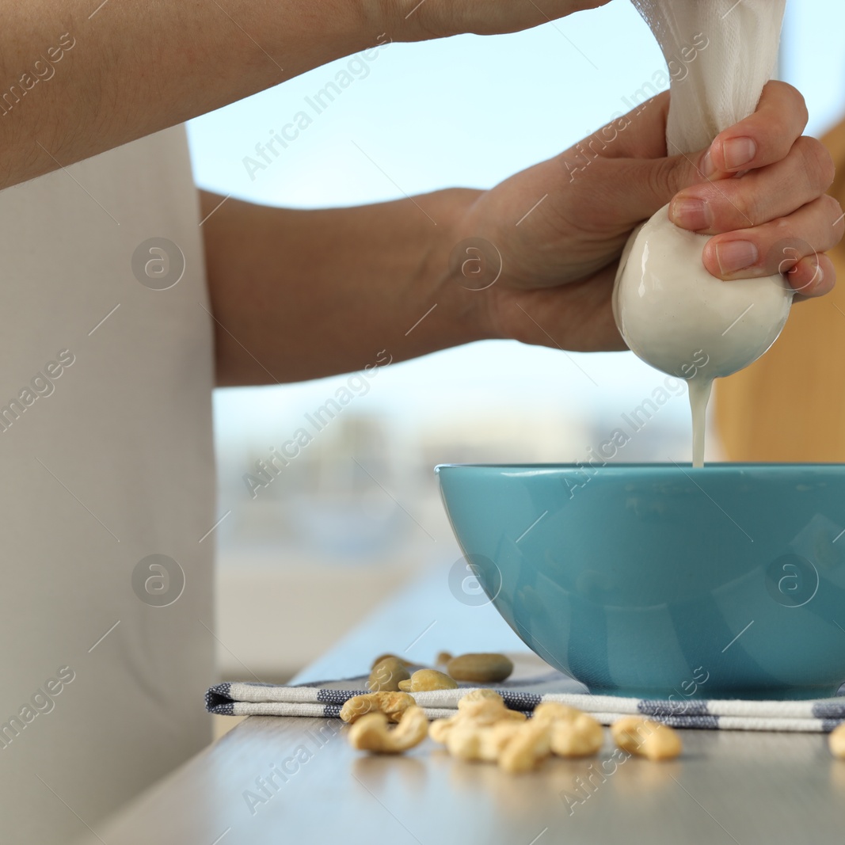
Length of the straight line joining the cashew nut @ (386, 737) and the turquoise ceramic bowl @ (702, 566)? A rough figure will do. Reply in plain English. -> I'd say 13 cm.
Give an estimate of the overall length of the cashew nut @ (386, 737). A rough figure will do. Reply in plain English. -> About 3 cm, I think.
